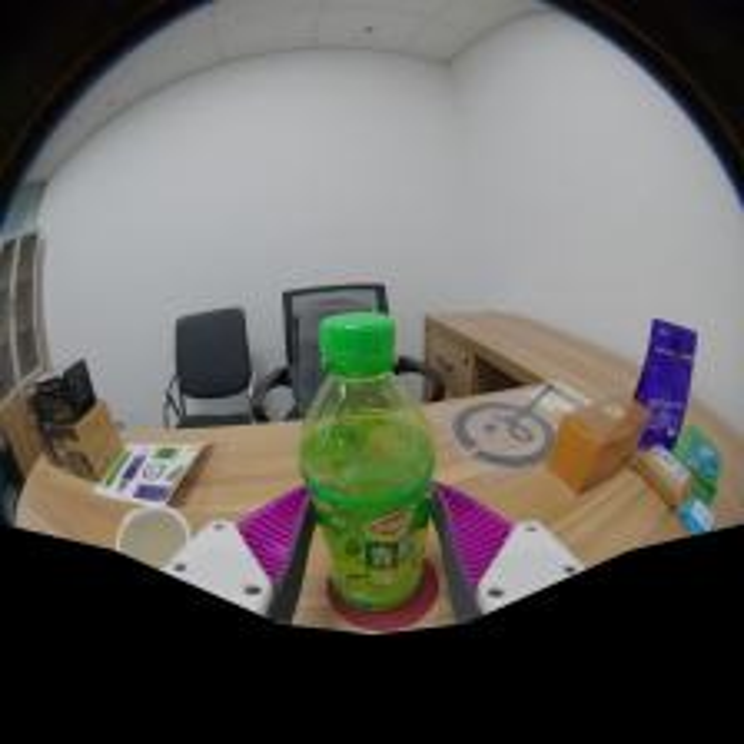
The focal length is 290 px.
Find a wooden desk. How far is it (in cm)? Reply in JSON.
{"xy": [549, 499], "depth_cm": 24.5}
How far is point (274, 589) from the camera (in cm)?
6.3
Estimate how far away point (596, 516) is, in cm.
20.2
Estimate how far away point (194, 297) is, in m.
1.293
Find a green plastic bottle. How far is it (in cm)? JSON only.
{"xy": [367, 466], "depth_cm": 10.4}
